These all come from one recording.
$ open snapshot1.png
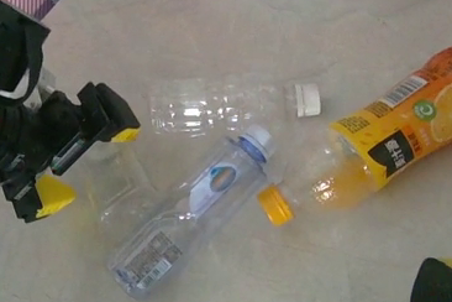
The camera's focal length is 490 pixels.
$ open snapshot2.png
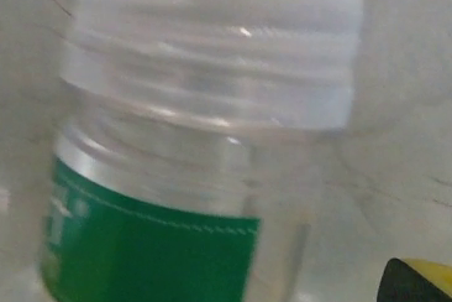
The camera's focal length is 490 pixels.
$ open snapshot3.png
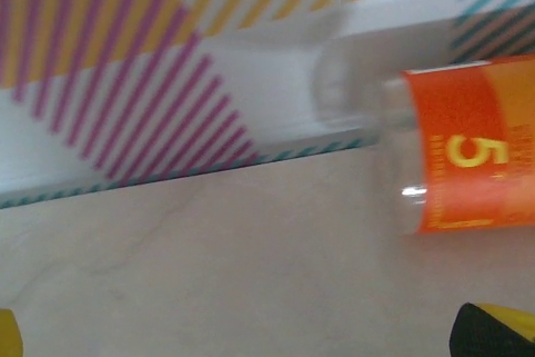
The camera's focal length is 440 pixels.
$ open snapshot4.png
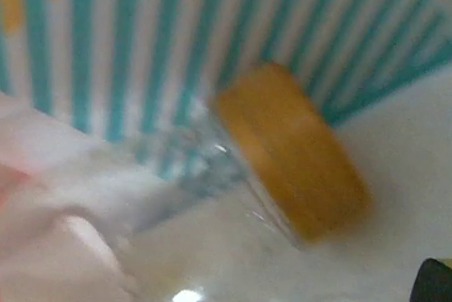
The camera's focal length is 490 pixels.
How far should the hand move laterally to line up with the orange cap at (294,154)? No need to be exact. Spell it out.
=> right three centimetres
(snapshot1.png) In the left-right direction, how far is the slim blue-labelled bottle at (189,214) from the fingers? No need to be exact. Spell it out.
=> right two centimetres
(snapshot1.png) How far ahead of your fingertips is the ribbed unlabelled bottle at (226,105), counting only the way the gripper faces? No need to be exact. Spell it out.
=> thirty-four centimetres
